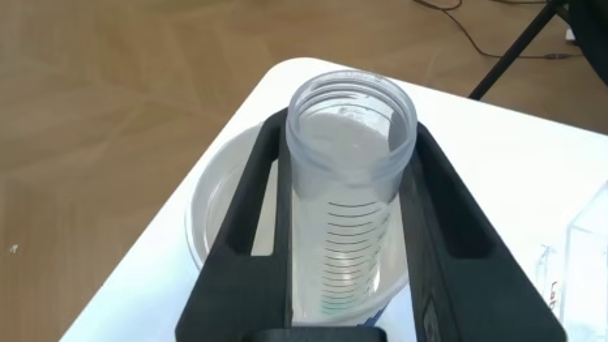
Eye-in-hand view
Q1. So how far away from us is the surface at (149, 73) in this picture?
A1. 4.6 ft

Q2. How much deeper does the surface at (472, 118) sit in the image than the surface at (107, 330)?
A2. 0.2 ft

Q3. Does the surface at (183, 303) appear closer to the camera than the surface at (513, 25) in this picture? Write 1 for yes and 0 for no.
A3. 1

